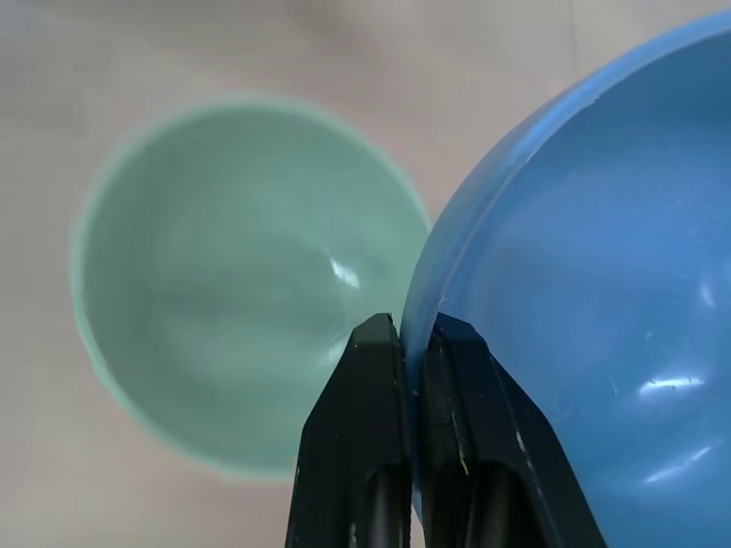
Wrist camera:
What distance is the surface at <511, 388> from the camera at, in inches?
about 2.7 inches
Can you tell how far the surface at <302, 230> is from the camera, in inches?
about 8.0 inches
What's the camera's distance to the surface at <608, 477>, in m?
about 0.134 metres
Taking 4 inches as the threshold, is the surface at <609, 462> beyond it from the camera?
yes
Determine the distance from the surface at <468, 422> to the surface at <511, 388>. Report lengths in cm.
about 1.0 centimetres
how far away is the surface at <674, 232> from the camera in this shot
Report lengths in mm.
about 124 millimetres
